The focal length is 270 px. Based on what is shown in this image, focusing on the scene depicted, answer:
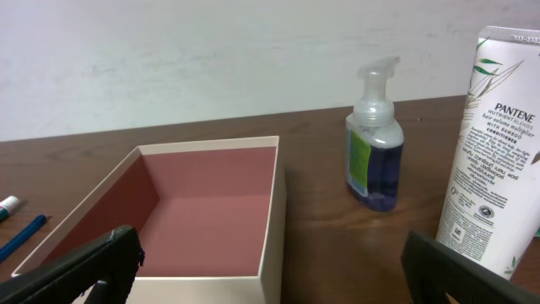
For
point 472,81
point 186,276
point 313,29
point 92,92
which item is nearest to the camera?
point 472,81

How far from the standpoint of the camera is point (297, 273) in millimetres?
271

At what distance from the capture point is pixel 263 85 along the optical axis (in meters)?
0.566

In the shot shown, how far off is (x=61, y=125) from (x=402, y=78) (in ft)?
2.595

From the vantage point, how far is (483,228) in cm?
18.5

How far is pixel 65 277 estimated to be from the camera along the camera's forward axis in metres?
0.064

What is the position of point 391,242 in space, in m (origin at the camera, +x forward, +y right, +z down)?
(0.287, 0.131, 0.097)

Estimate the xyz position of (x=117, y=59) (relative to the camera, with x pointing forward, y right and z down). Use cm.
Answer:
(56.6, -31.2, -19.0)

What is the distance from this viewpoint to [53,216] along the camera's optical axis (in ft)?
1.312

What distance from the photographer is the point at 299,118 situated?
573mm

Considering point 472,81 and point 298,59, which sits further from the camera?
point 298,59

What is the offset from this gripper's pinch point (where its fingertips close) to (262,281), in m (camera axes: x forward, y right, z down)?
(0.075, -0.003, 0.047)

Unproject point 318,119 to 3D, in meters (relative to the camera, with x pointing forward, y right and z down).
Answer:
(0.558, 0.104, -0.064)

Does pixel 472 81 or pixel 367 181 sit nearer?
pixel 472 81

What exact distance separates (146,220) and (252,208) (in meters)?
0.143

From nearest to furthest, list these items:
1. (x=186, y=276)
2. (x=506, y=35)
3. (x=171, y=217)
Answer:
1. (x=506, y=35)
2. (x=186, y=276)
3. (x=171, y=217)

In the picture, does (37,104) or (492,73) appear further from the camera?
(37,104)

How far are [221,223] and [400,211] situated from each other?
216mm

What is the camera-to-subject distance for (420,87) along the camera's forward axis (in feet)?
1.770

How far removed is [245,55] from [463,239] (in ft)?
1.509

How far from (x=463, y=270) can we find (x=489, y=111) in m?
0.139

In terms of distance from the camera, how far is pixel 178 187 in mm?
386

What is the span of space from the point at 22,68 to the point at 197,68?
15.70 inches

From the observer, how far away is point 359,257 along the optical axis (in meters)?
0.278

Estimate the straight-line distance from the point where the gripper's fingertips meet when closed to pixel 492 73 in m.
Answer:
0.164

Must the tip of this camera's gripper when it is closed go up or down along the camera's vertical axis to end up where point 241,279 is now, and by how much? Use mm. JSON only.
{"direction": "down", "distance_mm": 42}

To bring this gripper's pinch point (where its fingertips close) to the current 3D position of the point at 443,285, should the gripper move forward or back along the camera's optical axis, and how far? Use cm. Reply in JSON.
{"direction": "back", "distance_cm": 2.0}
